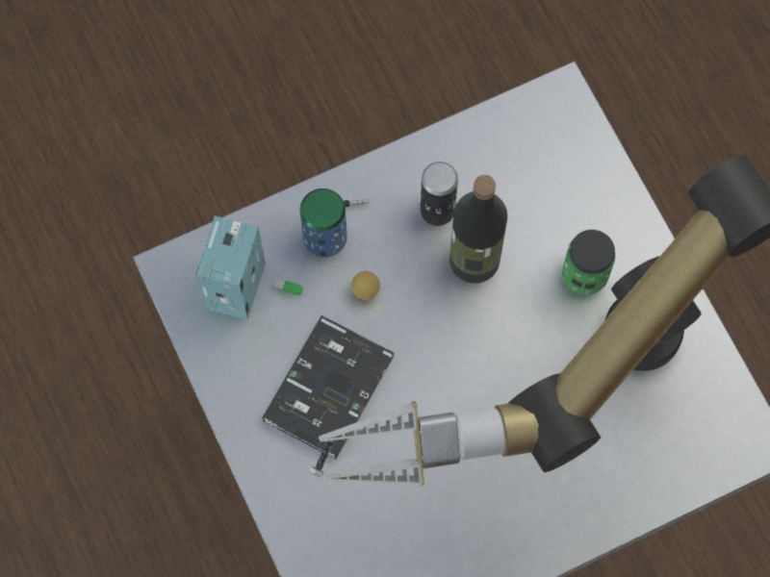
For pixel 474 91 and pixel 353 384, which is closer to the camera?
pixel 353 384

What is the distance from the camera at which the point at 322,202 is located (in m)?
2.645

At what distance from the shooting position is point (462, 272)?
2705 millimetres

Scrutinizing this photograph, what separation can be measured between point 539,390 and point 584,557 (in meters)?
0.376

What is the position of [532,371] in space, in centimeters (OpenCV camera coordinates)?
(21.7, 12.2, 269.1)

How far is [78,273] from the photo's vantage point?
3565 millimetres

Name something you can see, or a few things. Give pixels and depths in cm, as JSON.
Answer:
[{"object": "box", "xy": [231, 267], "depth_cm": 257.4}, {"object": "can", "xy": [438, 193], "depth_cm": 263.8}]

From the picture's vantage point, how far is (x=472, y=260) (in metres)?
2.638

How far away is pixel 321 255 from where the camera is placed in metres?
2.736

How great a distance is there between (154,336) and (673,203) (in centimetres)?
104.6

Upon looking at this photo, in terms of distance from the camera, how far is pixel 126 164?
363.7 cm

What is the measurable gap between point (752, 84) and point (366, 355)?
4.481ft

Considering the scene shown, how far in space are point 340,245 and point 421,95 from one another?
1.023 metres

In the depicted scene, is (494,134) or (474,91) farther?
(474,91)

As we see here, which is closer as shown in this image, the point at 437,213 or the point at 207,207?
the point at 437,213

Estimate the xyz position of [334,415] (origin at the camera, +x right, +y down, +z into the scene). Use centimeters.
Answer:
(-7.3, 18.4, 265.3)

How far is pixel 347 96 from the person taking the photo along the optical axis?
12.085ft

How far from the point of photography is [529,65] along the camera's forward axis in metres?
3.704
